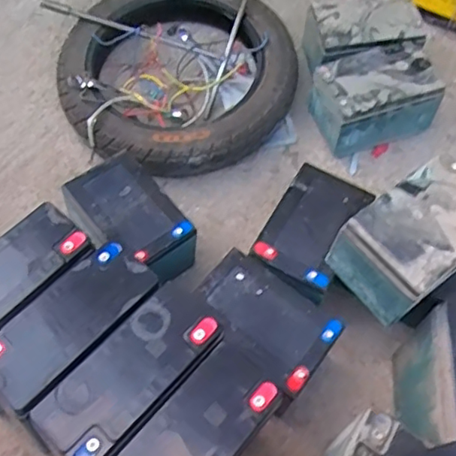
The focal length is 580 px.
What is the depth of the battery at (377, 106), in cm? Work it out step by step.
Edges: (314, 121), (442, 81)
Physical size ≈ 18.9 cm
Apparent size = √((442 - 314)² + (121 - 81)²) = 134 px
Depth = focal length × physical size / apparent size = 580 × 18.9 / 134 = 81.8 cm
